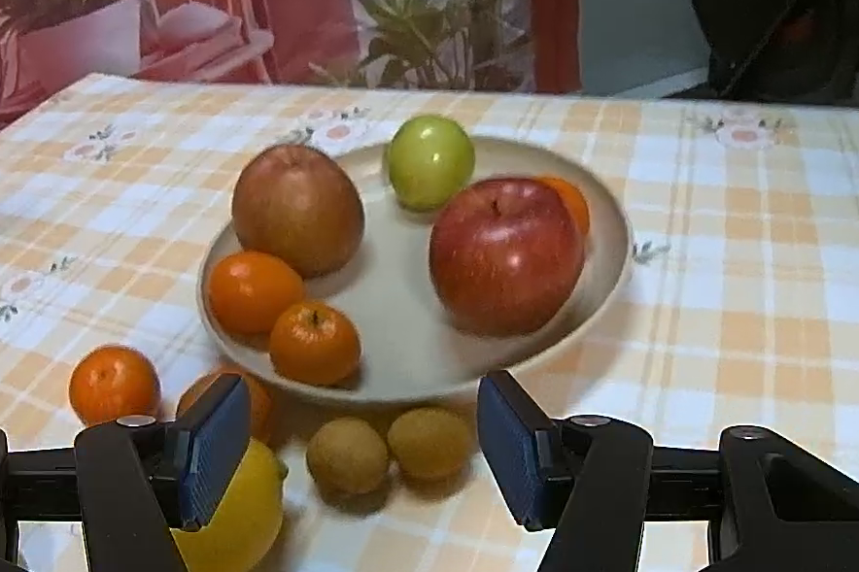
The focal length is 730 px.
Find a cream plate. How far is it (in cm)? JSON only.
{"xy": [402, 317], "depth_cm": 31.6}
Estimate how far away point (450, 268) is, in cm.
27.1
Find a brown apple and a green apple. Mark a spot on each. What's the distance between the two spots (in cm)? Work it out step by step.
Brown apple: pixel (298, 210), depth ≈ 32.2 cm
Green apple: pixel (432, 159), depth ≈ 36.3 cm
Difference across the image ≈ 6.8 cm
Depth difference = 36.3 − 32.2 = 4.1 cm
Straight-line distance = √(difference across the image² + depth difference²) = √(6.8² + 4.1²) = 7.9 cm
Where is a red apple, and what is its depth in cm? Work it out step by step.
Pixel: (506, 256)
Edge pixels: (507, 177), (507, 337)
Size in the image = 337 − 177 = 160 px
Physical size ≈ 6.2 cm
Depth = focal length × physical size / size in the image = 730 × 6.2 / 160 = 28.3 cm
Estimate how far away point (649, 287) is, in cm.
30.5
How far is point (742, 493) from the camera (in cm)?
7.1
